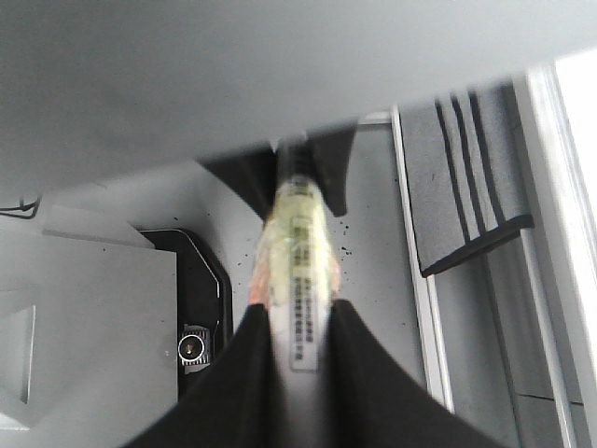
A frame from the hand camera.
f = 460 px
Let me know the depth of the spot at (178,93).
1. 4.9 centimetres
2. 7.7 centimetres
3. 18.8 centimetres
4. 12.0 centimetres
2
Which is at a greater distance from the camera, the spot at (487,297) or the spot at (62,253)?
1. the spot at (62,253)
2. the spot at (487,297)
2
How far back from the lens is the spot at (582,341)?
1. 27.3 centimetres
2. 13.4 centimetres
1
Kindly provide the distance between the spot at (52,280) and the spot at (62,253).
1. 6.1 centimetres
2. 4.0 centimetres
2
Let me know the depth of the spot at (357,348).
1. 17.5 centimetres
2. 9.0 centimetres
3. 34.0 centimetres
4. 66.3 centimetres
2
Estimate how far from the lens the spot at (52,280) is.
1. 236.7 centimetres
2. 485.2 centimetres
3. 56.3 centimetres
4. 115.5 centimetres
3
How far from the camera would you say the spot at (455,351) is?
1. 166.1 centimetres
2. 101.0 centimetres
2
